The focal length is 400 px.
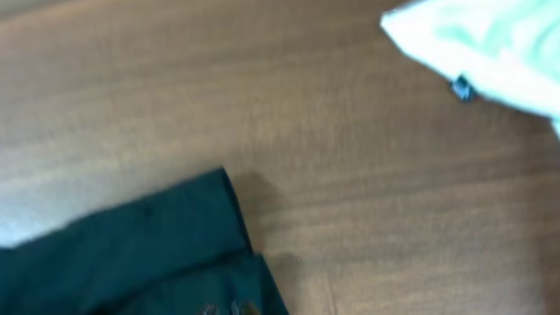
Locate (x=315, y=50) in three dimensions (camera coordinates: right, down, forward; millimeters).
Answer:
(26, -83, 321)

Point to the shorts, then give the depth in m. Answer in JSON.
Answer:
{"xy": [66, 287], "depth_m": 0.256}

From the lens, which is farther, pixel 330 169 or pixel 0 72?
pixel 0 72

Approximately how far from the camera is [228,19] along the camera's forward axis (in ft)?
1.10

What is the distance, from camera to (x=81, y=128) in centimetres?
31.5

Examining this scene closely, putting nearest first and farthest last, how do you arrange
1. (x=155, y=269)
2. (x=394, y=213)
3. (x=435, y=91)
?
(x=155, y=269), (x=394, y=213), (x=435, y=91)

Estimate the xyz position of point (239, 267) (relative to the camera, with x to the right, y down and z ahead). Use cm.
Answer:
(-2.6, 7.1, 25.7)

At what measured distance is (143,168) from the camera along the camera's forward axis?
299 mm

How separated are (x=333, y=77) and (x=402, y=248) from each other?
0.435 feet

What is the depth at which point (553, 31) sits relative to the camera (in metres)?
0.29

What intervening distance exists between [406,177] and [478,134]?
0.06 m

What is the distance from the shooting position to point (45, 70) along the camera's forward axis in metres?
0.34

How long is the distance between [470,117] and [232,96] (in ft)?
0.56

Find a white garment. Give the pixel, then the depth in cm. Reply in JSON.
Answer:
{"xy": [535, 39], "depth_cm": 29.2}

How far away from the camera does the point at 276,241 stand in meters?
0.28

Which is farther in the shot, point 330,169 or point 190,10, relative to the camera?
point 190,10

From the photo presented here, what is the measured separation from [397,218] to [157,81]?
211mm

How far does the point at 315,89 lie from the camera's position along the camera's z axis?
0.31 metres

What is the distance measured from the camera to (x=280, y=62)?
0.32 metres
